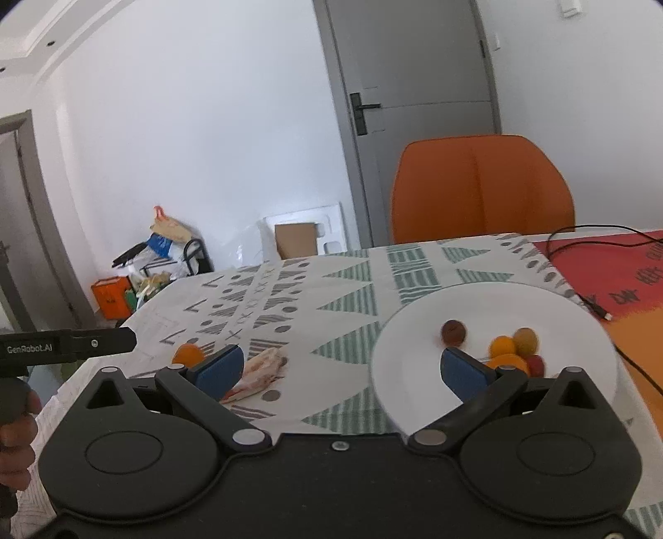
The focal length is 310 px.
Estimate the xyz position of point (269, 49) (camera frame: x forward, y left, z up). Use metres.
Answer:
(1.347, 0.396, 1.241)

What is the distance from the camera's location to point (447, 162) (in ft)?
2.30

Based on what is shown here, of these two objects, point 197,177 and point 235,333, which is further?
point 197,177

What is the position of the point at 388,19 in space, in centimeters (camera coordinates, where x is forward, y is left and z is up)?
(122.1, -25.6, 135.7)

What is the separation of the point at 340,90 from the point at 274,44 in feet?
1.56

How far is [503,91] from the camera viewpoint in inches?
48.92

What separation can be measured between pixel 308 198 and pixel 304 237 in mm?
224

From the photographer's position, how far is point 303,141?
5.210ft

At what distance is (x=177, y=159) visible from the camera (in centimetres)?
167.1

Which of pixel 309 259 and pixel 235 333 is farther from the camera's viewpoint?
pixel 309 259

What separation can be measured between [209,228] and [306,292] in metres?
1.67

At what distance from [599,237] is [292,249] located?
62.50 inches

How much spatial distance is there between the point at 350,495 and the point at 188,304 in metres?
0.51

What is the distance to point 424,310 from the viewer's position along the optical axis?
0.29 metres

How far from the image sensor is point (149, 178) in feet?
5.68

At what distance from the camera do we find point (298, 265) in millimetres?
530

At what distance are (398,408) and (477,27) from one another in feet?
6.19

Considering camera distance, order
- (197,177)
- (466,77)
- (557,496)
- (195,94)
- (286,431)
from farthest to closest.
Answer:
(197,177) > (195,94) > (466,77) > (286,431) > (557,496)

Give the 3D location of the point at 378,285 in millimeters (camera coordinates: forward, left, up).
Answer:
(413, -50, -15)

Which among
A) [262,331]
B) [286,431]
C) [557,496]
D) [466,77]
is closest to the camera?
[557,496]

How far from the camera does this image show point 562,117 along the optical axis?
0.82m

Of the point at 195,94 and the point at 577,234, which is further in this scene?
the point at 195,94

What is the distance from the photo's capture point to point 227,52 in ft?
4.44
